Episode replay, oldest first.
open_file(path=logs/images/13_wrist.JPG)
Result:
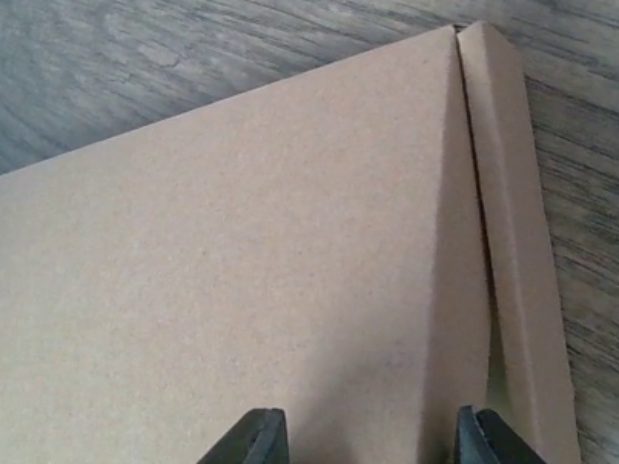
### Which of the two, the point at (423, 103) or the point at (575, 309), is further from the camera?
point at (575, 309)

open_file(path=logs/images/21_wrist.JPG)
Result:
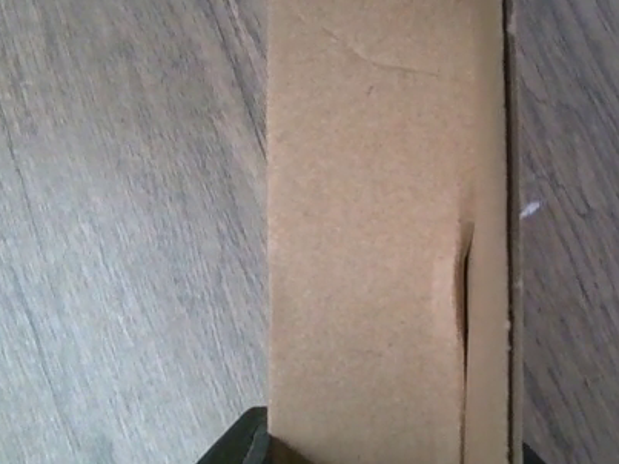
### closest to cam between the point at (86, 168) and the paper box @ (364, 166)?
paper box @ (364, 166)

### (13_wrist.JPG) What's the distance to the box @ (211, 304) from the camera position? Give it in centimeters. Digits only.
12.9

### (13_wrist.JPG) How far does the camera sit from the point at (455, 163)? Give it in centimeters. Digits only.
11.0

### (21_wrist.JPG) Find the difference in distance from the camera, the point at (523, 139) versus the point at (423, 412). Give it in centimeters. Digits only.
13.9

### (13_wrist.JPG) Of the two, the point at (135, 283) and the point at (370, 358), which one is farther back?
point at (135, 283)

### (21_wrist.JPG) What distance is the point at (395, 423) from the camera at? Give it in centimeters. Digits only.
7.9

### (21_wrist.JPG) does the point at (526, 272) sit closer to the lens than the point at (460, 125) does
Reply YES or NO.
NO

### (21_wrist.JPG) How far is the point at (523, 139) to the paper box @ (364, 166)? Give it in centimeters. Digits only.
15.6

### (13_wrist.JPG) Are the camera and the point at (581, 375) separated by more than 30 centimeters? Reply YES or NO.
NO

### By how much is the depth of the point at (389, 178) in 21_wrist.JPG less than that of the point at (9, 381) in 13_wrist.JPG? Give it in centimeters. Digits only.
8.9

